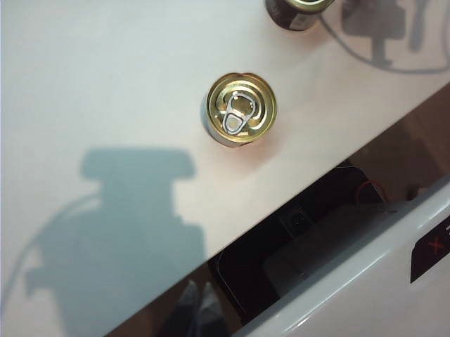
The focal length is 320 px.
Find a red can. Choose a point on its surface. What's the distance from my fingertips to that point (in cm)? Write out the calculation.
Where the fingertips would meet: at (199, 297), depth ~ 9.5 cm
Red can: at (238, 109), depth ~ 24.3 cm
Forward = object depth - fingertip depth = 24.3 - 9.5 = 14.8 cm
Right of the fingertips ~ 1.5 cm
Down from the fingertips ~ -8.3 cm
Distance = sqrt(forward**2 + right**2 + down**2) = sqrt(14.8**2 + 1.5**2 + (-8.3)**2) = 17.0 cm
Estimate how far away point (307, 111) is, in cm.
28.5
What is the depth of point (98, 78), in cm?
26.5
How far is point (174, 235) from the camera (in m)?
0.266
